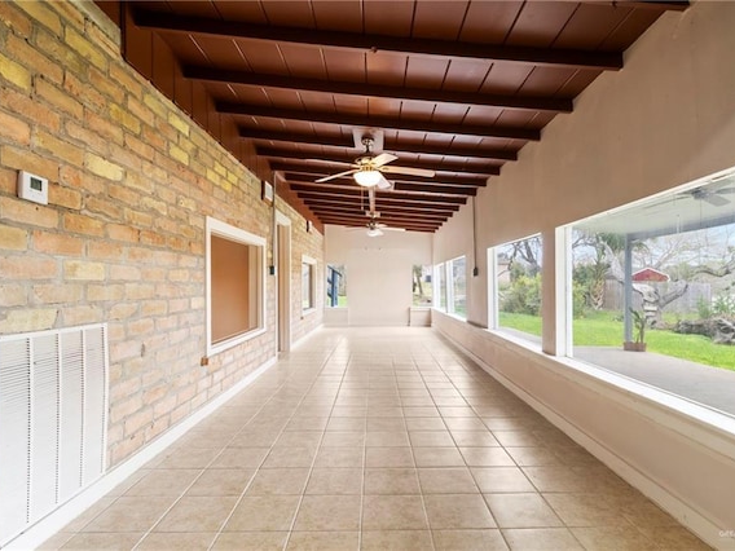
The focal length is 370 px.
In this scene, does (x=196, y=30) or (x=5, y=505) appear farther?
(x=196, y=30)

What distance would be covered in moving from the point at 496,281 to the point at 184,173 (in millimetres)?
4328

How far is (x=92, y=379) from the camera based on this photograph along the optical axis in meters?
2.14

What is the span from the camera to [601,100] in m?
2.76

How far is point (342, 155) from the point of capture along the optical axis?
5.05 metres

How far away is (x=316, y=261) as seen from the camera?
9910 mm

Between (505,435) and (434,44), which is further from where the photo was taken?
(505,435)

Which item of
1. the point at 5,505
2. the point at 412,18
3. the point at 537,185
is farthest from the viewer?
the point at 537,185

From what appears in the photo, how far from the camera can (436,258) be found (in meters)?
10.2

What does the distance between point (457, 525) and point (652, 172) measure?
2.39 m

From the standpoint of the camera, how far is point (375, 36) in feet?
8.18

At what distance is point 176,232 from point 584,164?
338cm

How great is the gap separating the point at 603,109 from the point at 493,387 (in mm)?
3186

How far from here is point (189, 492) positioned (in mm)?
2327

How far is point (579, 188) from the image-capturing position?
120 inches

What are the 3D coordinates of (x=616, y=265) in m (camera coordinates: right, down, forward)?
(2.00, -0.08, 2.87)

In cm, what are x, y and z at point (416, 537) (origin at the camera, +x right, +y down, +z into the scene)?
(25, 135, 188)

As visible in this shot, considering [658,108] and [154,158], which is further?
[154,158]

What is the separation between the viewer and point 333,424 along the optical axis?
337cm

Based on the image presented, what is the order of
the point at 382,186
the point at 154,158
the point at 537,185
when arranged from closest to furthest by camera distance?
the point at 154,158 → the point at 537,185 → the point at 382,186

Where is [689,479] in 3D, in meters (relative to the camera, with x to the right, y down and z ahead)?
(1.73, 1.09, 1.91)

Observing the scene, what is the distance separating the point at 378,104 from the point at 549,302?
2.54m

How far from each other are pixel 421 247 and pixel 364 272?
1895 mm
